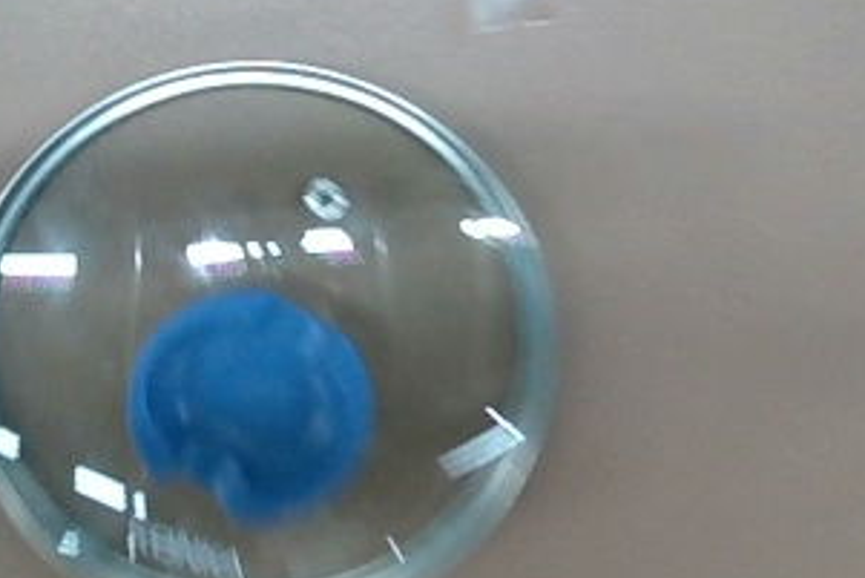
Query: quick q: the lid or the blue knob, which is smaller in real life?
Result: The blue knob
Query: Using the wrist camera's axes, express the position of the lid seen at x=257, y=312 relative to the blue knob seen at x=251, y=398 as left/right, up/down and forward/back distances.
Result: Right by 2 millimeters, up by 22 millimeters, back by 1 millimeter
